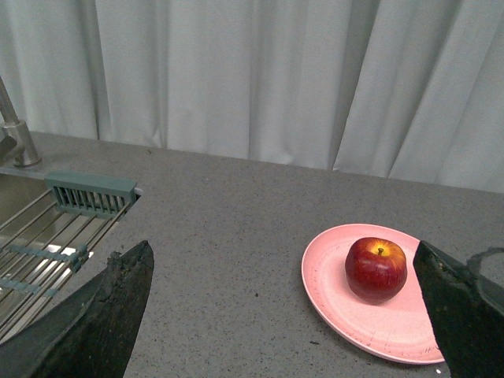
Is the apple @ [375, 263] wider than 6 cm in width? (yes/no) Yes
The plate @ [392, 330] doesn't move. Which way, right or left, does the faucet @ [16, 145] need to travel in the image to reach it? Right
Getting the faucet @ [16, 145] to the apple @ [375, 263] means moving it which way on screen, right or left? Right
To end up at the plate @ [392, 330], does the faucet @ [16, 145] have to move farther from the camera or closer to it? Closer
